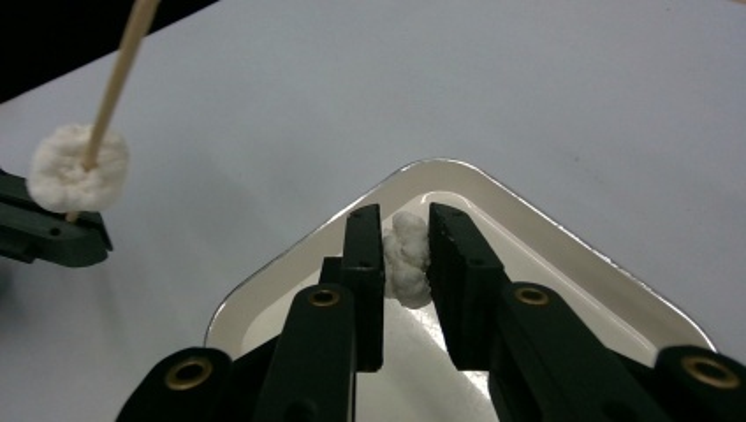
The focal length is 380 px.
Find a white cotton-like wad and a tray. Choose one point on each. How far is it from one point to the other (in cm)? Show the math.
White cotton-like wad: at (69, 189), depth ≈ 11.4 cm
Tray: at (417, 391), depth ≈ 14.7 cm
Offset in the image plane ≈ 13.3 cm
Depth offset = 14.7 - 11.4 = 3.3 cm
Distance = sqrt(offset in the image plane^2 + depth offset^2) = sqrt(13.3^2 + 3.3^2) = 13.7 cm
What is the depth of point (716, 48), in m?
0.226
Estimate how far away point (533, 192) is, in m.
0.192
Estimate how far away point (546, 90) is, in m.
0.233
